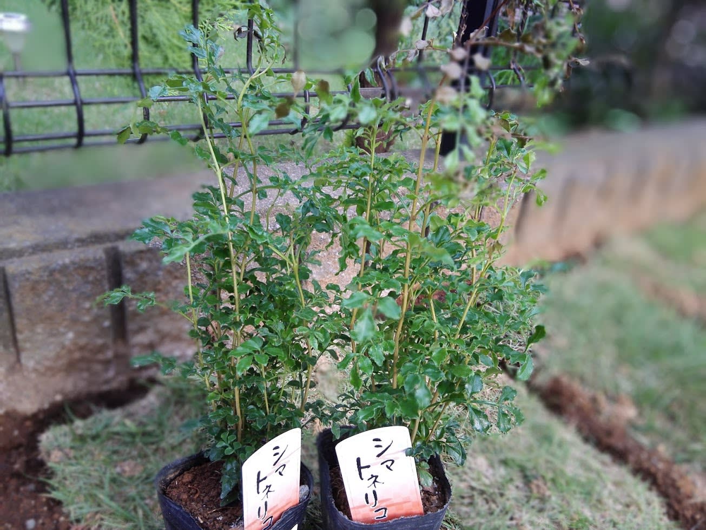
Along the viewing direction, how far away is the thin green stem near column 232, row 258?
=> 0.750m
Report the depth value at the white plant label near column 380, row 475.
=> 0.778m
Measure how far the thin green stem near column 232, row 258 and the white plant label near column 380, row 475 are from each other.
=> 0.219m
